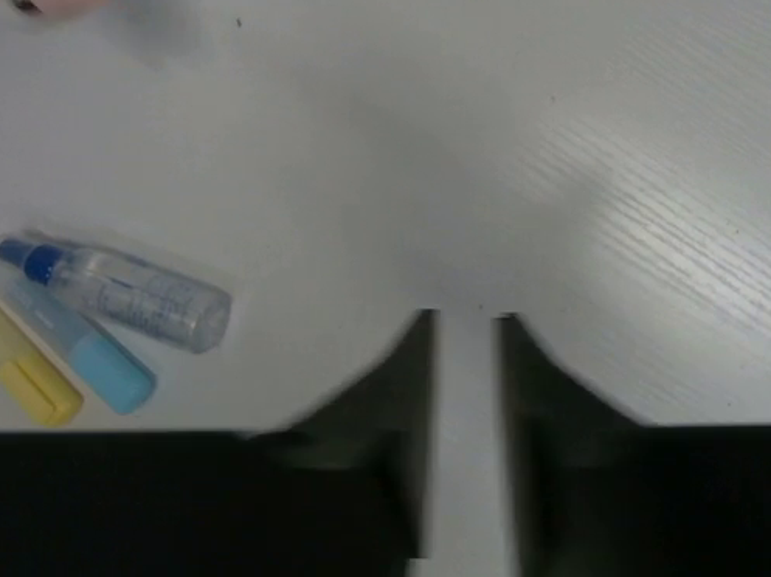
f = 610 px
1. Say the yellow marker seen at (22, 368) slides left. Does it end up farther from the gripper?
Yes
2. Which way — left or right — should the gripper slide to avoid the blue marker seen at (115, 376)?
Right
